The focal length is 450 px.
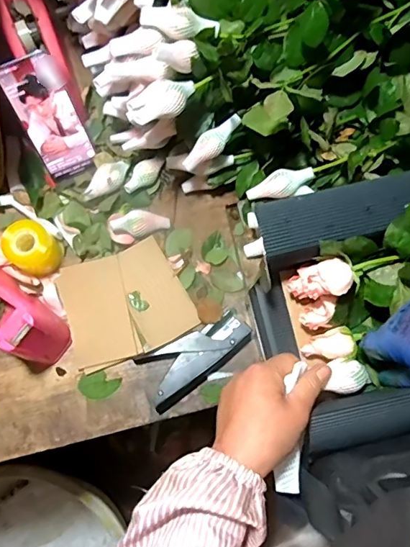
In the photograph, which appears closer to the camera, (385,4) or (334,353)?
(334,353)

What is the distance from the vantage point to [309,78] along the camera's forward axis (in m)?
0.562

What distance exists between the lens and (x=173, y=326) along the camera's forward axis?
0.598 meters

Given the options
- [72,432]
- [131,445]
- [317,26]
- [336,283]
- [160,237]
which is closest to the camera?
[336,283]

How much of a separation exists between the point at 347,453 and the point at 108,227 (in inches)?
15.91

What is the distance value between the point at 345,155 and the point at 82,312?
392 millimetres

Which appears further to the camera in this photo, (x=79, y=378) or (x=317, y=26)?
(x=79, y=378)

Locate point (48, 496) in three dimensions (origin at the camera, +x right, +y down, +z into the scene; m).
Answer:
(-0.408, 0.581, 1.174)

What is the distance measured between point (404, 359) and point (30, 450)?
1.470 ft

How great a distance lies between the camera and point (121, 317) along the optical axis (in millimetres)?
601

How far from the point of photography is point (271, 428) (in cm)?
37.3

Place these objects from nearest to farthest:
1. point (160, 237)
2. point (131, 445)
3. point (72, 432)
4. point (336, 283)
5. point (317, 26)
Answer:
1. point (336, 283)
2. point (317, 26)
3. point (72, 432)
4. point (160, 237)
5. point (131, 445)

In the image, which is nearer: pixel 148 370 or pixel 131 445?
pixel 148 370

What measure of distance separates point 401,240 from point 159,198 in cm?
34.2

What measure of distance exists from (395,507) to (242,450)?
0.124 meters

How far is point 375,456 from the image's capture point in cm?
42.1

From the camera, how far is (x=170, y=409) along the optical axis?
579 mm

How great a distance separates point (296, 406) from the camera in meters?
0.389

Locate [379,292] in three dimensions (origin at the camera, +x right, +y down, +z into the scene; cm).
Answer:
(17.6, 1.9, 46.0)

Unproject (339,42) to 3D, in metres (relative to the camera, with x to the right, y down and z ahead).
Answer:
(0.164, -0.283, 0.562)

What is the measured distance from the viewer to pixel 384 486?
36.0 centimetres

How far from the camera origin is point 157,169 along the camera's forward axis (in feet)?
2.115

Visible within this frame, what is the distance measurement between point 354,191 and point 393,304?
4.65 inches
